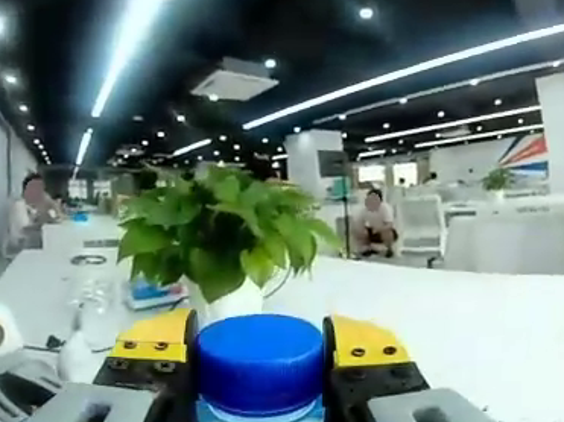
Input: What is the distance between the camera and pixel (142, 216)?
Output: That's 46.8 centimetres.
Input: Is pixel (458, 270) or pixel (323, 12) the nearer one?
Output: Pixel (458, 270) is the nearer one.
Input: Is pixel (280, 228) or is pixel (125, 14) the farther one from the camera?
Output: Pixel (125, 14), by depth.
